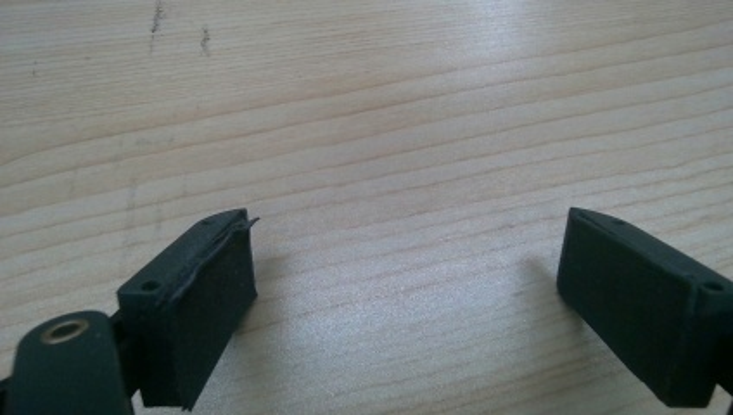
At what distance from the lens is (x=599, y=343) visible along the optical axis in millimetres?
96

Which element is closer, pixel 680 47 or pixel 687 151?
pixel 687 151

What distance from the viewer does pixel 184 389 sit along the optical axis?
0.063 meters

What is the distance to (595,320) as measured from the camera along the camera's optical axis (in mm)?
78

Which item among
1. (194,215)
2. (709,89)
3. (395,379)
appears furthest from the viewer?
(709,89)

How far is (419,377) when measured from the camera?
0.092 metres

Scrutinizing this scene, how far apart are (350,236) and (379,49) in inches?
3.10

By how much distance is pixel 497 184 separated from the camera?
0.117 m

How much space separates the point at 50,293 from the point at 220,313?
0.211 feet

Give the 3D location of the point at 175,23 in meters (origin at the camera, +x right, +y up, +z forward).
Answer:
(-0.078, 0.076, 0.154)

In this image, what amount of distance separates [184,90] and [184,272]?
0.316 feet

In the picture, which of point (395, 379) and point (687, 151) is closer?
point (395, 379)

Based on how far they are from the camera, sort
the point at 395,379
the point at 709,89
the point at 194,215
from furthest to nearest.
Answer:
the point at 709,89 → the point at 194,215 → the point at 395,379

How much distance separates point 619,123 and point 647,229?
4.0 cm

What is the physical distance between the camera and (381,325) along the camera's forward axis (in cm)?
9.8

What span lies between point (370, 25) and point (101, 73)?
0.347 feet

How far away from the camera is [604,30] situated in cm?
14.9

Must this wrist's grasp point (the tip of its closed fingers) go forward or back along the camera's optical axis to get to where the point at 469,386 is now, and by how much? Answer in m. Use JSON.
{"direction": "back", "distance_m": 0.021}

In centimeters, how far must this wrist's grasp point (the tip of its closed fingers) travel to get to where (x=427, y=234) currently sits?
0.8

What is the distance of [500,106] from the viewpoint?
131 millimetres

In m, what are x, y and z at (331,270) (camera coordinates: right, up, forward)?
(-0.009, -0.018, 0.105)

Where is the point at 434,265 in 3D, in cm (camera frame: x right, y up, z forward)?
(2.0, -1.6, 10.5)

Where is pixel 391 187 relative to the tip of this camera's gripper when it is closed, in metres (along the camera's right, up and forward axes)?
(-0.002, 0.013, 0.004)

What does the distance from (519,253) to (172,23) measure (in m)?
0.160

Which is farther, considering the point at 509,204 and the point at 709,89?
the point at 709,89

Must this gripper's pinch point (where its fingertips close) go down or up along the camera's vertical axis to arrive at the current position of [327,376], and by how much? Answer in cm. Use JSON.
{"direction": "down", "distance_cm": 3.5}

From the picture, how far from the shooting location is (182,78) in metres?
0.139
